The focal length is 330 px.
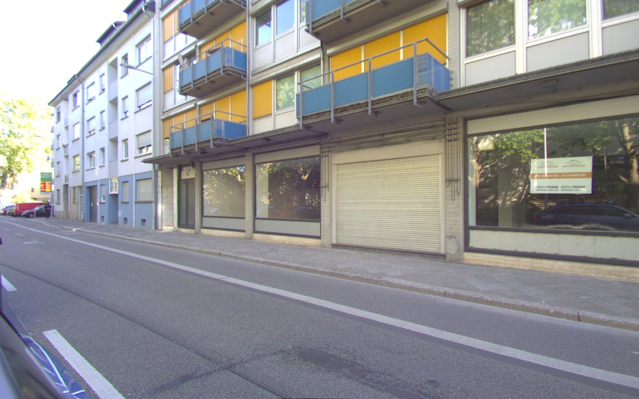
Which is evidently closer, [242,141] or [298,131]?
[298,131]

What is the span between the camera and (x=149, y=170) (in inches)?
764

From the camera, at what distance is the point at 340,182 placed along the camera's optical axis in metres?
10.3

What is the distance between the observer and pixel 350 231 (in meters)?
10.0

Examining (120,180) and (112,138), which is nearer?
(120,180)

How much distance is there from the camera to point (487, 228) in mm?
7505

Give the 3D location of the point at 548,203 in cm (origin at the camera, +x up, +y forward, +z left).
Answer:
(-28, 1820, -1282)

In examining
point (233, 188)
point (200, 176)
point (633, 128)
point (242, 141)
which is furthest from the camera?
point (233, 188)

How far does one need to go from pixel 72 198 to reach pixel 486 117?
36.1 metres

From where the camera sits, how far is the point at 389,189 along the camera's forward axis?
30.1 feet

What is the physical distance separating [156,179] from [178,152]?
18.6 ft

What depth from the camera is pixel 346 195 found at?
33.4 feet

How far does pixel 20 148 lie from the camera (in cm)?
7159

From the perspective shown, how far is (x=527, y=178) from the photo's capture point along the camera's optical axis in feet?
44.8

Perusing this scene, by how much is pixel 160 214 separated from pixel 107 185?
9.56m

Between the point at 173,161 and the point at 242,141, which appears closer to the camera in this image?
the point at 242,141

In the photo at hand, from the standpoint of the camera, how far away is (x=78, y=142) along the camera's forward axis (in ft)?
98.7

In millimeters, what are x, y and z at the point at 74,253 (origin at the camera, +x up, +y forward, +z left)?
(-1784, 11030, 7986)

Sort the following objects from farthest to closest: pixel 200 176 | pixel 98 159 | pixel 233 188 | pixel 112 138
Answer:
pixel 98 159 > pixel 112 138 > pixel 233 188 > pixel 200 176

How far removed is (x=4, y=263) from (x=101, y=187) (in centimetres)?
1905

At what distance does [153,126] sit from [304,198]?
9610 mm

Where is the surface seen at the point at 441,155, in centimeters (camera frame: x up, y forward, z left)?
(104, 820, -312)

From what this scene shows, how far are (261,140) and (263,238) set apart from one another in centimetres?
364
